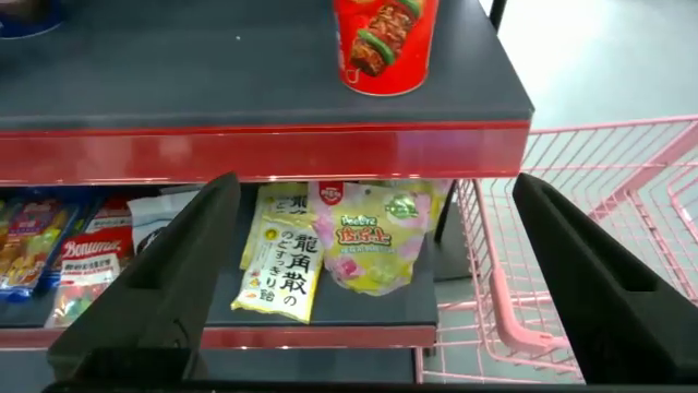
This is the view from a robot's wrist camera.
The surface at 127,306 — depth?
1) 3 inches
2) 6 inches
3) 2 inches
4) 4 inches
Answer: 1)
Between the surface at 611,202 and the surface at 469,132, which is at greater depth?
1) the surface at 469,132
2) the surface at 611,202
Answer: 2)
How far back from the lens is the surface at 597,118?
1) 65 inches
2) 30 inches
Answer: 1)
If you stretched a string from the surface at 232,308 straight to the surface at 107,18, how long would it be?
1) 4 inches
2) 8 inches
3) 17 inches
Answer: 3)
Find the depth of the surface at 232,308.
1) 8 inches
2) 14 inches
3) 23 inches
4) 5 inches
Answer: 3)
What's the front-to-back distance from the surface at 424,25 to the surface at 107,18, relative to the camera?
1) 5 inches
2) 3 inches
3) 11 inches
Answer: 1)
